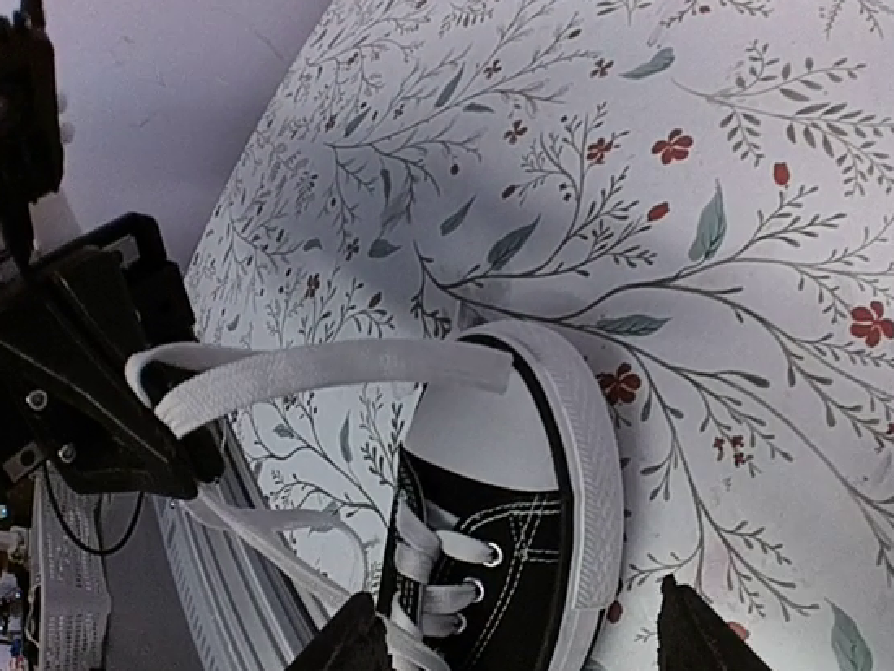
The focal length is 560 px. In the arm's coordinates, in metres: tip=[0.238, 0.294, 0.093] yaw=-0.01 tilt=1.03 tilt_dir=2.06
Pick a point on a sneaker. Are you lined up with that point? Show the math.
Sneaker: at (506, 532)
Where the gripper would land if it went straight down: (691, 584)
Gap right in the image ≈ -0.046 m
Gap up in the image ≈ 0.020 m
Image right, in the arm's axes = (cos(yaw), sin(yaw)) = (cos(-0.01), sin(-0.01)) = (1.000, -0.010)
Image up, in the arm's axes = (-sin(yaw), cos(yaw)) = (0.010, 1.000)
Move = gap right · image right + gap up · image up = -0.046 · (1.000, -0.010) + 0.020 · (0.010, 1.000) = (-0.046, 0.020) m
Goal = tip + move = (0.238, 0.294) + (-0.046, 0.020) = (0.192, 0.314) m
Length of the move = √((-0.046)² + 0.020²) = 0.050 m
Lined up (within 0.02 m)? 0.050 ≥ 0.02, so no
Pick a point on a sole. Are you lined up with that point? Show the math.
Sole: at (561, 369)
Where the gripper would land if it went straight down: (691, 584)
Gap right in the image ≈ -0.027 m
Gap up in the image ≈ 0.070 m
Image right, in the arm's axes = (cos(yaw), sin(yaw)) = (cos(-0.01), sin(-0.01)) = (1.000, -0.010)
Image up, in the arm's axes = (-sin(yaw), cos(yaw)) = (0.010, 1.000)
Move = gap right · image right + gap up · image up = -0.027 · (1.000, -0.010) + 0.070 · (0.010, 1.000) = (-0.026, 0.070) m
Goal = tip + move = (0.238, 0.294) + (-0.026, 0.070) = (0.212, 0.364) m
Length of the move = √((-0.026)² + 0.070²) = 0.075 m
Lined up (within 0.02 m)? 0.075 ≥ 0.02, so no
